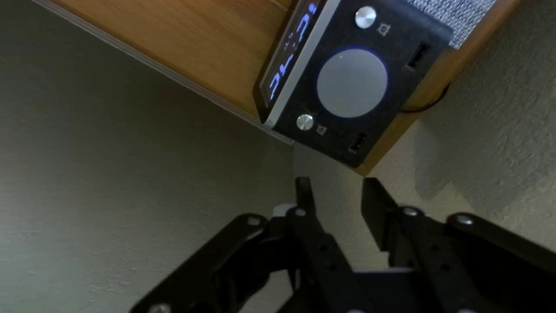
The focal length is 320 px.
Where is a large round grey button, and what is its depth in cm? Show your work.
Location: (352, 82)
Edge pixels: (326, 109), (377, 57)
Size in pixels = sqrt((377 - 326)**2 + (109 - 57)**2) = 73 px
Actual size ~ 3.9 cm
Depth = focal length * actual size / size in pixels = 320 * 3.9 / 73 = 17.1 cm
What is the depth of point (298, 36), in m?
0.20
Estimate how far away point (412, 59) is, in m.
0.18
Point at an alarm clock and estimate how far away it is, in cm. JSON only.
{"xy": [393, 45], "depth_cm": 17.1}
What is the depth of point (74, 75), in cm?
54.1
